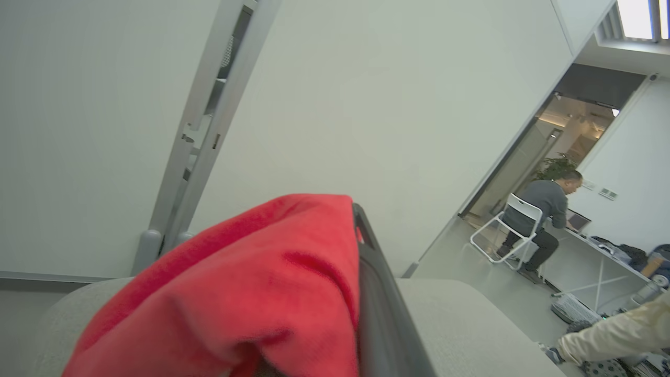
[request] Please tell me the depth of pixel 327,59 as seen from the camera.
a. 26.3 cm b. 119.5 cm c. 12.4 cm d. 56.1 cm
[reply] d
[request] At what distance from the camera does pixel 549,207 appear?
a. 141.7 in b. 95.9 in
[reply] b
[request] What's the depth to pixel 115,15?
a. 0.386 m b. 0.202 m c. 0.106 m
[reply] a
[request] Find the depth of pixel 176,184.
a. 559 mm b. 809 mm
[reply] a
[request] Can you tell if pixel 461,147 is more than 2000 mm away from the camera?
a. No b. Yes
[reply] a
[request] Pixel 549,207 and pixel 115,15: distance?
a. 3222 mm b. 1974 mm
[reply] a
